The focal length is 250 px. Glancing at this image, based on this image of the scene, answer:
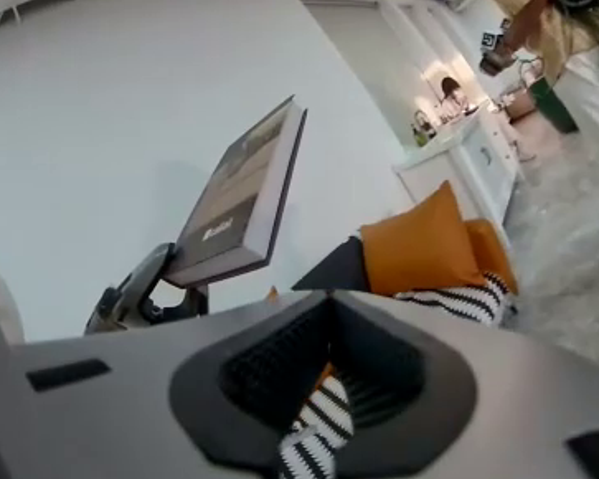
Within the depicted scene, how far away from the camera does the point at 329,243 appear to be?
3.791 ft

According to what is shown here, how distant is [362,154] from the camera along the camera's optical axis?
1269mm

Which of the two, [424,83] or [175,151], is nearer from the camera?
[175,151]

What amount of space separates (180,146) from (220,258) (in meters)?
0.803

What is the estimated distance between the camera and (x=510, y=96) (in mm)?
2452

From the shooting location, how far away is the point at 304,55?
1.085 meters

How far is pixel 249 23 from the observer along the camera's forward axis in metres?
0.933

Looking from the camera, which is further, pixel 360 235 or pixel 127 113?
pixel 360 235

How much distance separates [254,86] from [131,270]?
86.6 cm

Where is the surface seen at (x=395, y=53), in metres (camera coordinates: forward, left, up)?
(1.908, -0.936, 1.817)

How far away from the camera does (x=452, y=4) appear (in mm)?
2607

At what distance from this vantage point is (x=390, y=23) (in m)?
1.943

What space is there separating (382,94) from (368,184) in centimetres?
102.7

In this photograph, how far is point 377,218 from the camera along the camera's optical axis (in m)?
1.305

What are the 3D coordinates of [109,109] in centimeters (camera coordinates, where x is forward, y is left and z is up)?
(70.5, 68.6, 40.5)

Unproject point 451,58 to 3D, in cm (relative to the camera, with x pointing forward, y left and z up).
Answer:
(215.6, -184.2, 212.4)

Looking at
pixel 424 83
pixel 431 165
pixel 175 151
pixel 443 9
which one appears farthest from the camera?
pixel 443 9

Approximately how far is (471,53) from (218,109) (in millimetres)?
3966

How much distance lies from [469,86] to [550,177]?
5.981ft

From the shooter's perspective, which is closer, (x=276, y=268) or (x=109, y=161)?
(x=109, y=161)

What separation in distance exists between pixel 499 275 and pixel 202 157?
111.9cm

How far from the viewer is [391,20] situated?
6.268 feet

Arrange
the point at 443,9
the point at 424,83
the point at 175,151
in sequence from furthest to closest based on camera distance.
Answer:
the point at 443,9, the point at 424,83, the point at 175,151
